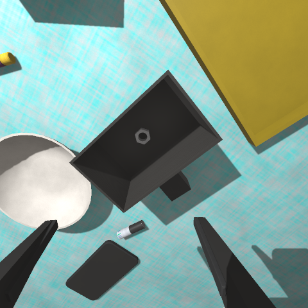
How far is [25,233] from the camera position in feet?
1.089

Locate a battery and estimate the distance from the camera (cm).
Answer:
[131,230], 31.2 cm

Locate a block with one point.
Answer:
(175, 186)

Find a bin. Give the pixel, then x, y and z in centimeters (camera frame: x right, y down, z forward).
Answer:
[151,160], at (-0.4, 1.0, 28.0)

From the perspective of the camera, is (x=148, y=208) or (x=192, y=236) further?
(x=192, y=236)

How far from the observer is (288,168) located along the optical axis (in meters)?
0.289

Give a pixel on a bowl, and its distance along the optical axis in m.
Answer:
(35, 180), 0.290 m

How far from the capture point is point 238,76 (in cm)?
24.1

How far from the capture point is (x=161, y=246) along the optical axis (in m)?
0.341

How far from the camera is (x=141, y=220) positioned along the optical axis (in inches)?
12.44

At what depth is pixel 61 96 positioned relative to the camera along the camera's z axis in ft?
0.820

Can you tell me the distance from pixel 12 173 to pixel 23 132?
0.224ft

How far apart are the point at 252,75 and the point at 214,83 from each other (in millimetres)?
51

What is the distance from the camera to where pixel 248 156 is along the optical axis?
0.924ft

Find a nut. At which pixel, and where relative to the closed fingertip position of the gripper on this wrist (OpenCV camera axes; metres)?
(141, 139), offset (-0.004, -0.055, 0.164)

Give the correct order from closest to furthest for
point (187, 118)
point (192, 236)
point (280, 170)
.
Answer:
point (187, 118) → point (280, 170) → point (192, 236)

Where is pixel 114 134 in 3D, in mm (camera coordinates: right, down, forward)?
(-57, -27, 266)

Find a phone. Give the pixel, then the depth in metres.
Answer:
(102, 270), 0.352 metres

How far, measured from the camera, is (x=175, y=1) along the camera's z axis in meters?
0.213

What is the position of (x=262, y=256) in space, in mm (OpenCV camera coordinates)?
(196, 186, 349)

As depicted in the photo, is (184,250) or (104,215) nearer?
(104,215)

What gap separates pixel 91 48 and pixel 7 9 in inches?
4.18

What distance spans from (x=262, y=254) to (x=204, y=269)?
10.8 centimetres
